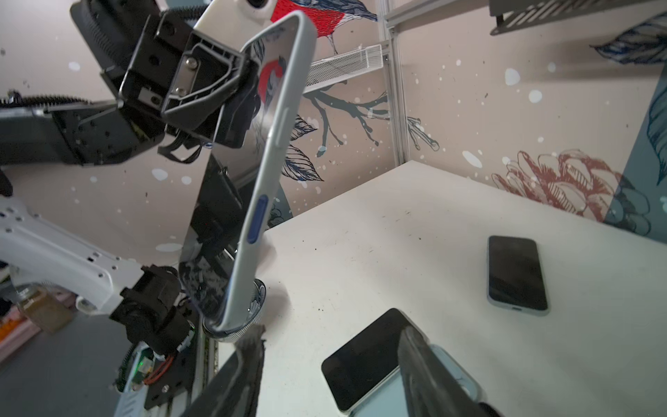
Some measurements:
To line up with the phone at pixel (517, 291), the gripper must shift right.
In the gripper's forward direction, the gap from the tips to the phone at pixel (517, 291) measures 20 cm.
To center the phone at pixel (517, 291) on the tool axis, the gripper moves 29 cm to the right and 18 cm down.
